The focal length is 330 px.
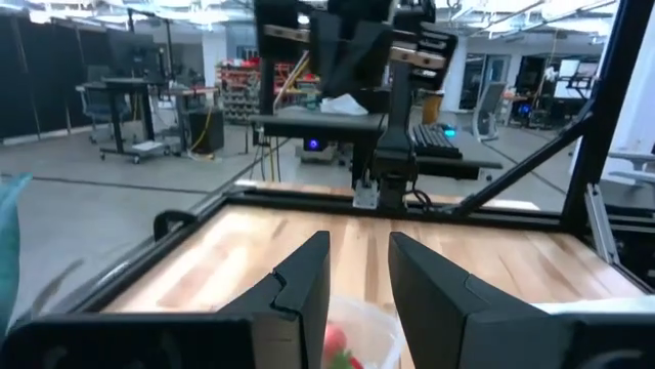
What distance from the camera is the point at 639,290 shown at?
0.503 metres

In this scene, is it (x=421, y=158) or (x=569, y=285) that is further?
(x=421, y=158)

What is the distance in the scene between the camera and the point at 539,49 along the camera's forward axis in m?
4.127

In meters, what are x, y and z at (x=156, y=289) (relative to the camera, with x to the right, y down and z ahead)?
(-0.231, 0.135, 0.435)

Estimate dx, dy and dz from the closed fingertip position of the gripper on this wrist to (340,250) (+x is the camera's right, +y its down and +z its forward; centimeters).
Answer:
(0.7, 8.9, 46.0)

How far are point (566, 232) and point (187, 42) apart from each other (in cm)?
469.0

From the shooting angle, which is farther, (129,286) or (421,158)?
(421,158)

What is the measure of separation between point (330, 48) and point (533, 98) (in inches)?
189.84

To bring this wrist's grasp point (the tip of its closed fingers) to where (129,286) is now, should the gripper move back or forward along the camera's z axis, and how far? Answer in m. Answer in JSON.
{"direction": "forward", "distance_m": 0.326}

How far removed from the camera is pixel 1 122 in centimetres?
344.1

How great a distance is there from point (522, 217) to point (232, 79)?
3732 mm

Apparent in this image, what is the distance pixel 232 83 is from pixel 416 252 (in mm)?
4113

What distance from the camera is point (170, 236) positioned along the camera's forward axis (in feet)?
1.779

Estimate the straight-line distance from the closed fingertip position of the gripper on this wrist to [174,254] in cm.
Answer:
49.1

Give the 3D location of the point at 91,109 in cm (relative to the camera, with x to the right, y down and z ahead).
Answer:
(-271.5, -89.0, 372.6)

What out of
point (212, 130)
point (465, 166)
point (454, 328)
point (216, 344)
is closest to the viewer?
point (216, 344)

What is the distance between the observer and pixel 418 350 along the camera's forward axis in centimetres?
8.0

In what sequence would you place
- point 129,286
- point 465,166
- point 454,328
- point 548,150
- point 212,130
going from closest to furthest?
1. point 454,328
2. point 129,286
3. point 548,150
4. point 465,166
5. point 212,130

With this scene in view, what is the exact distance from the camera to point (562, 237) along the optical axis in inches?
25.89

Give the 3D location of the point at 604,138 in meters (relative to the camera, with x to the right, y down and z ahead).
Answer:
(0.483, -0.086, 0.578)

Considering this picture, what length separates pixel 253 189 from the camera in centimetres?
77.3

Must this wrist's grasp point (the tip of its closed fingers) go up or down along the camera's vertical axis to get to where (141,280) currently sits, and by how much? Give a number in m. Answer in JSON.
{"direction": "down", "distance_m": 0.108}

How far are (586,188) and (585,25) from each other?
4.643 m

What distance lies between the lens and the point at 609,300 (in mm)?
465

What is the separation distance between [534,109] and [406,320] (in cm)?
509.2

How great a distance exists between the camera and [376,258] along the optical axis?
550mm

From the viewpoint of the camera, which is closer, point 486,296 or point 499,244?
point 486,296
